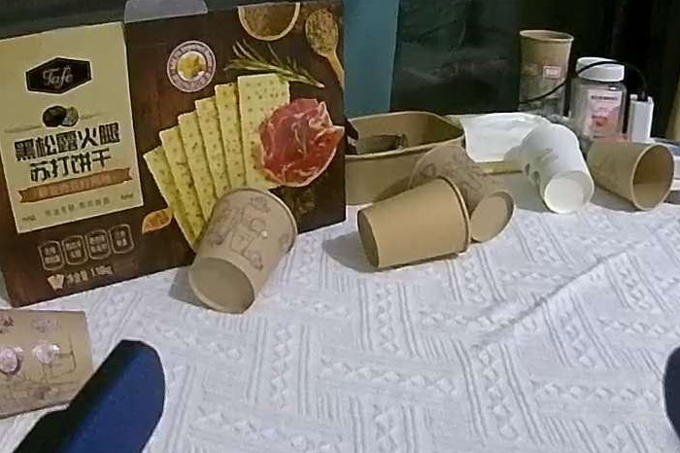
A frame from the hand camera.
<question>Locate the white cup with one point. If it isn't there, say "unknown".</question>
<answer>[555, 165]</answer>
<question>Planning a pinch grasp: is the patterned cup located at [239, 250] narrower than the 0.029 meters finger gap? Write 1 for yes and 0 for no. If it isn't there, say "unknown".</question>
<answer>0</answer>
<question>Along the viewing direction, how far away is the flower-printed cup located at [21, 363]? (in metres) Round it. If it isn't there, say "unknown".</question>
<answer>0.29</answer>
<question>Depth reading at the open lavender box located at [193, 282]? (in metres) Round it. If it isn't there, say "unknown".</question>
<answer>unknown</answer>
